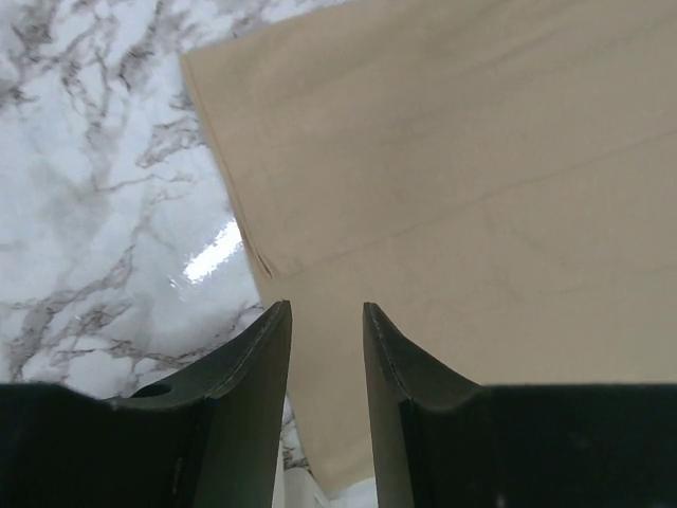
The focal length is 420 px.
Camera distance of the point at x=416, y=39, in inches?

9

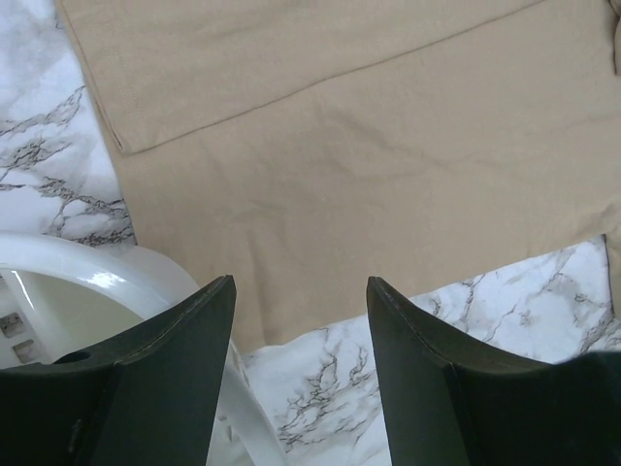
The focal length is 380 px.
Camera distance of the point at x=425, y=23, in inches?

12

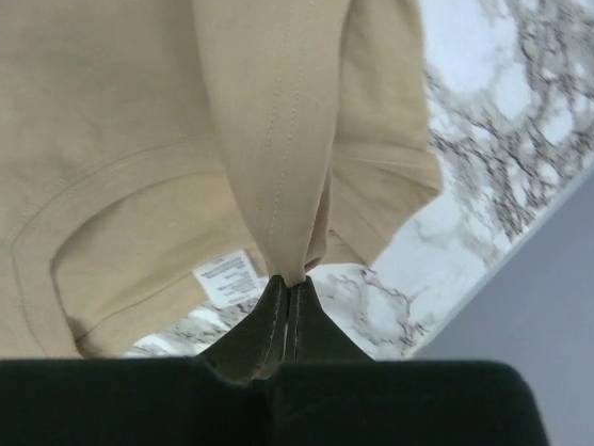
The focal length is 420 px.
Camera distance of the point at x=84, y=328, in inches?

10

